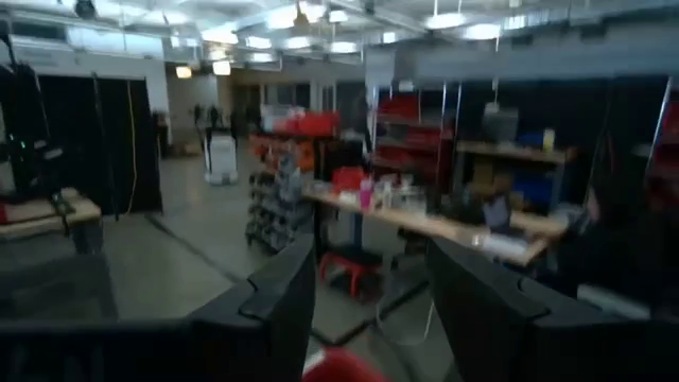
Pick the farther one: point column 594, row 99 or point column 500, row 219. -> point column 594, row 99
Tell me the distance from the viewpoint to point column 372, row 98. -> 5.48 m
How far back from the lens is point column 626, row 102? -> 3.66 m
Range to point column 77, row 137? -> 3.56 m
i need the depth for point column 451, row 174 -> 4.86 m
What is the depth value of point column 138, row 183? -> 4.07 m
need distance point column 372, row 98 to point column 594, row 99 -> 2.91 m
